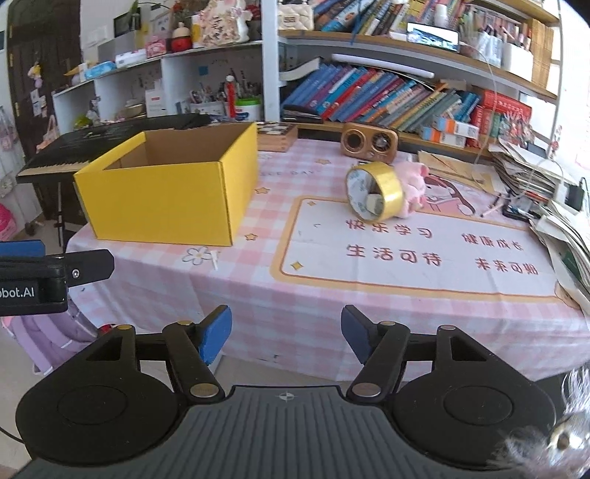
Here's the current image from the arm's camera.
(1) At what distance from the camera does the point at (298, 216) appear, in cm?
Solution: Approximately 41 cm.
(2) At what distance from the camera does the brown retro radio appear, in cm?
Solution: I'd say 58 cm.
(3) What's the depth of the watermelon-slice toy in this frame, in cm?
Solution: No watermelon-slice toy in view, so I can't say.
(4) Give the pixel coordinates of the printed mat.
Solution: (424, 251)
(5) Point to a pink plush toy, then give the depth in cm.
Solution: (410, 184), 39 cm
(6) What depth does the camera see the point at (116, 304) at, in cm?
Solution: Depth: 43 cm.
